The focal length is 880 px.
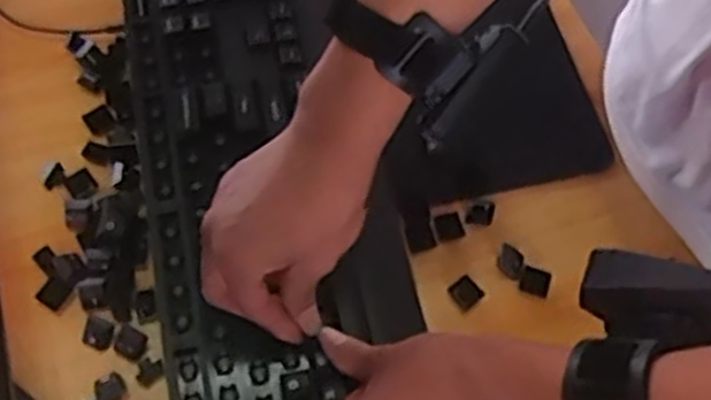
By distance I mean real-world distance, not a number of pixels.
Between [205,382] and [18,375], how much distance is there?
0.108 m

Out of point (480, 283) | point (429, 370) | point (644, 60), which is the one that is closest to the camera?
point (429, 370)

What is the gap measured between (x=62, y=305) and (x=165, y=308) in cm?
6.3

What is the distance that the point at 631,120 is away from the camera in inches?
20.14

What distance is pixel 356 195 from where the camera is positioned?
45.9cm

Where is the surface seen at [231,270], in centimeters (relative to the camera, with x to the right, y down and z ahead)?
(-6.4, 3.5, 45.8)

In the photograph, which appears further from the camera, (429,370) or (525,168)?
(525,168)

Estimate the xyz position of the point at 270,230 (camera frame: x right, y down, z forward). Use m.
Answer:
(-0.043, 0.015, 0.455)

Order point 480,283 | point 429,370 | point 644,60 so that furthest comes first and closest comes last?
point 480,283, point 644,60, point 429,370

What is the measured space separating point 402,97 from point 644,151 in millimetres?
162

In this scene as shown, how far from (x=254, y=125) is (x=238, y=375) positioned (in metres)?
0.158

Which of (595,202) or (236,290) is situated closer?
(236,290)

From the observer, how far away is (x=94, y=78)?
1.952ft

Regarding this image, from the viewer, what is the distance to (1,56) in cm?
60.4

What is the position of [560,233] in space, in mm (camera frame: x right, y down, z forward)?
(133, 20, 581)

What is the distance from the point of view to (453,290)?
1.834 ft

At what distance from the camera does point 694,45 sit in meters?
0.447

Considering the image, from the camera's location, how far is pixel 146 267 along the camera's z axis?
0.549 m

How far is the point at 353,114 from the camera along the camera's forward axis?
43.6 centimetres

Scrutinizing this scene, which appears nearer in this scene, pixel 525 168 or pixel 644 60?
pixel 644 60

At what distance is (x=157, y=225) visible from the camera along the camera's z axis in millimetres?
550

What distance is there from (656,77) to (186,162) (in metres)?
0.288
